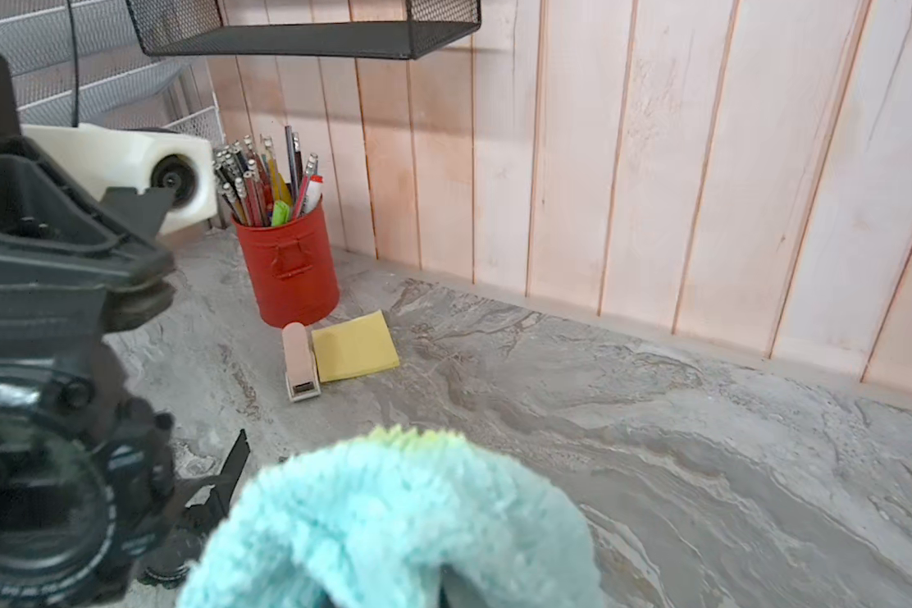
The approach-axis offset between the TCP and the watch near [33, 468] is 18 mm.
Depth aside, aligning with the watch near [33, 468] needs a move of 74 mm to the left and 8 mm up.
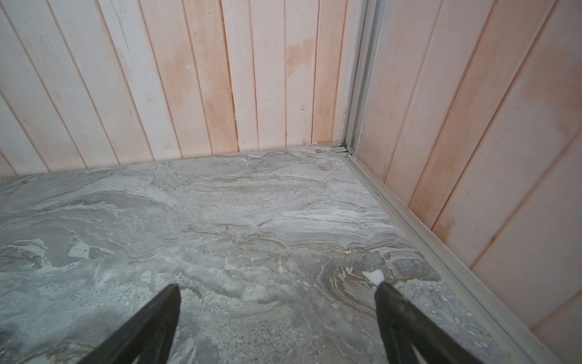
The approach-axis offset between the TCP and the metal rail near [409, 214] is 213 mm.
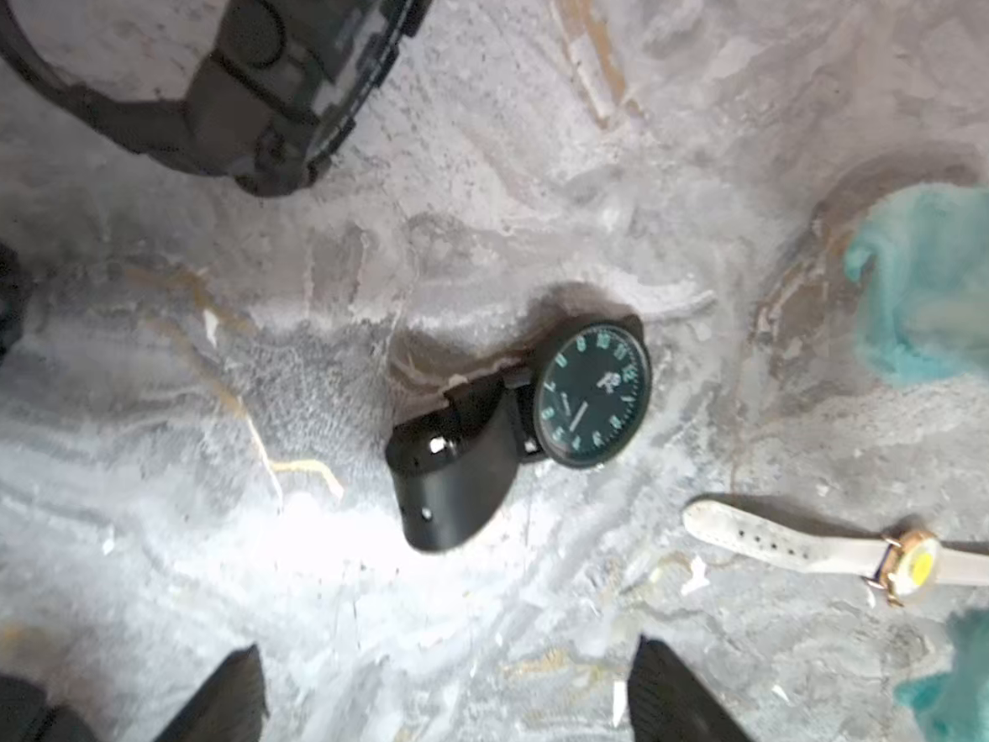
The approach-axis offset between the TCP and the black analog watch near [590, 397] is 70 mm.
